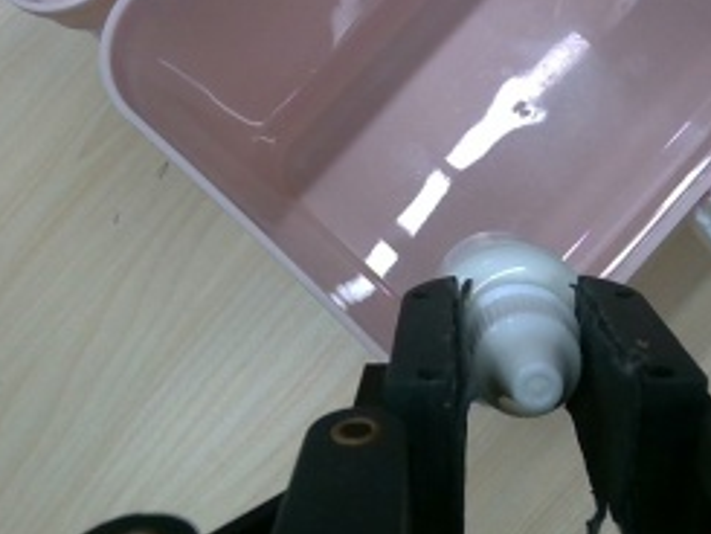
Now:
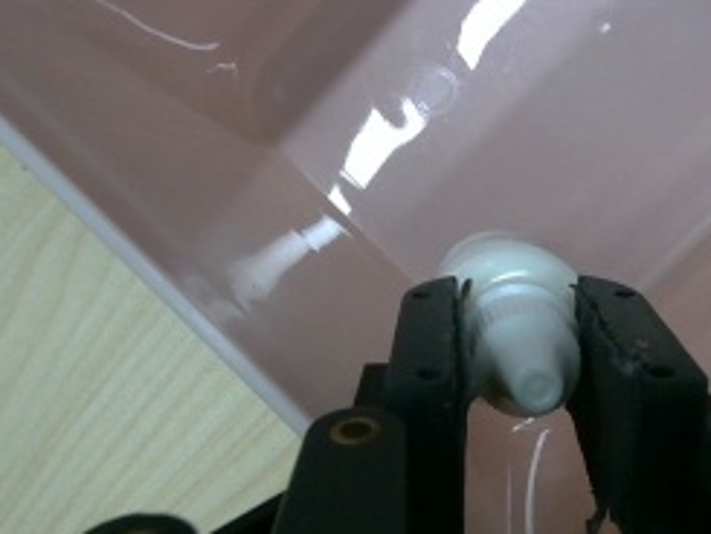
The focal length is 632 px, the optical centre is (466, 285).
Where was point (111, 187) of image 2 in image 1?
[226, 184]
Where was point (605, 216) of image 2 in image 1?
[534, 242]
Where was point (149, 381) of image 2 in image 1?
[199, 376]
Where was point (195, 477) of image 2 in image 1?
[231, 451]
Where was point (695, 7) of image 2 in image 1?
[588, 99]
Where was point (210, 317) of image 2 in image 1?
[280, 244]
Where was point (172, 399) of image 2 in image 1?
[216, 389]
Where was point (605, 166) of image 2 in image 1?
[532, 207]
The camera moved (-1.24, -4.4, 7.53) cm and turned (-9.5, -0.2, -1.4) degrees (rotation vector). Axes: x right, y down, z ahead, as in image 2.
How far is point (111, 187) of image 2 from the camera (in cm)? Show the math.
Same point in image 1: (226, 184)
Lens distortion: small
Without the rotation = (226, 184) rotated by (9.5, 0.2, 1.4) degrees = (222, 67)
Shift in y = 67 − 187 = -120 px
Pixels from centre = 67 − 285 = -218 px
Depth = (focal length × move down − pixels from centre × move ahead) ÷ shift = (632 × (-4.4) − (-218) × 7.53) ÷ (-120) = (-2780.8 − (-1641.54)) ÷ (-120) = -1139.26 ÷ (-120) = 9.5 cm
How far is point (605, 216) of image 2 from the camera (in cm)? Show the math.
Same point in image 1: (534, 242)
Lens distortion: small
Without the rotation = (534, 242) rotated by (9.5, 0.2, 1.4) degrees = (540, 136)
Shift in y = 136 − 216 = -80 px
Pixels from centre = 136 − 285 = -149 px
Depth = (focal length × move down − pixels from centre × move ahead) ÷ shift = (632 × (-4.4) − (-149) × 7.53) ÷ (-80) = (-2780.8 − (-1121.97)) ÷ (-80) = -1658.83 ÷ (-80) = 20.7 cm
